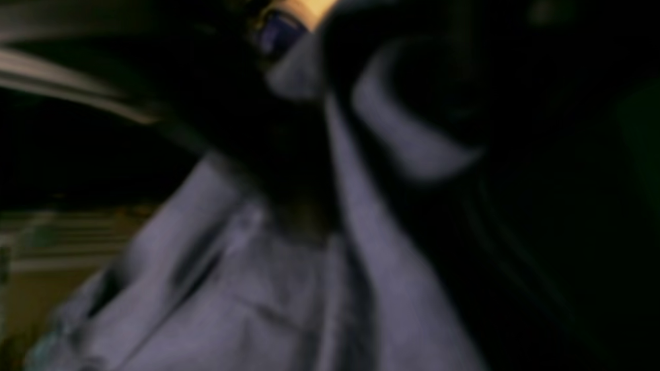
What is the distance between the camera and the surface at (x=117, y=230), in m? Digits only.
0.958

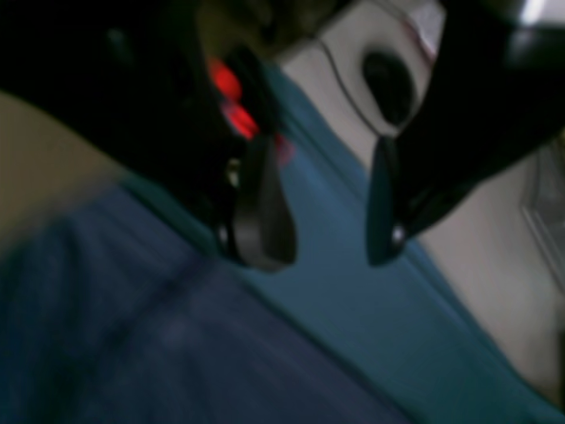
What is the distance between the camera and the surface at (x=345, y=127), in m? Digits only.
0.340

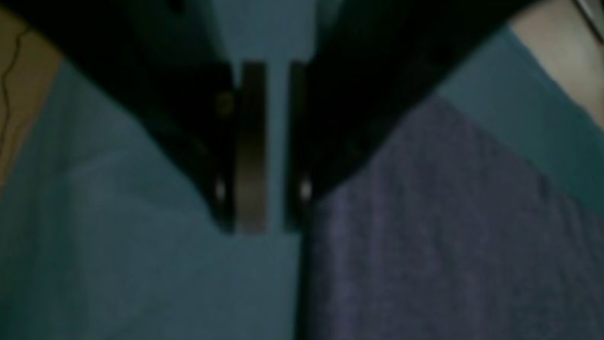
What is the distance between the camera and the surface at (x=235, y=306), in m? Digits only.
0.119

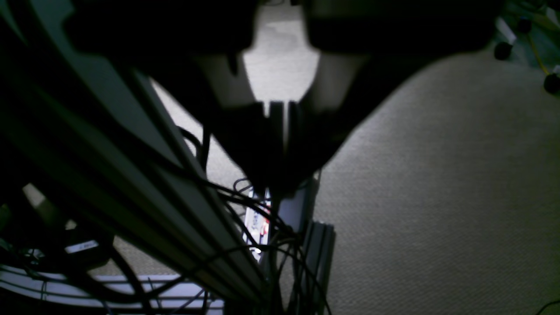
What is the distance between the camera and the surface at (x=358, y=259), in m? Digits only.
0.585

